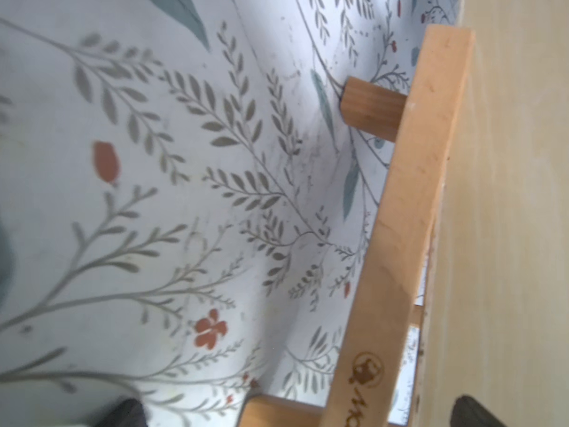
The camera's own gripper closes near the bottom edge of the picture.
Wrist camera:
jaw alignment to the wooden strip @ (353,421): Right by 2.0 centimetres / down by 1.3 centimetres
